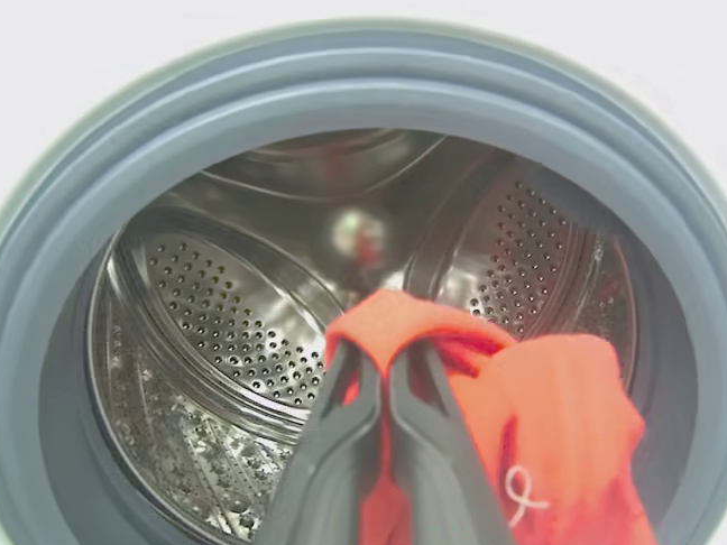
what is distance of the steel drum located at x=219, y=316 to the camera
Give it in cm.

Roughly 64.9 cm

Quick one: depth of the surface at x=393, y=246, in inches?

Roughly 24.2 in

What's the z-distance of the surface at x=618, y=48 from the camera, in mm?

Roughly 183 mm

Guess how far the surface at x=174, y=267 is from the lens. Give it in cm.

Roughly 62.8 cm

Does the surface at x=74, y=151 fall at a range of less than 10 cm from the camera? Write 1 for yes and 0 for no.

0

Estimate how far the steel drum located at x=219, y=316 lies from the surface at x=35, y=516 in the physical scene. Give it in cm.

Roughly 40.9 cm

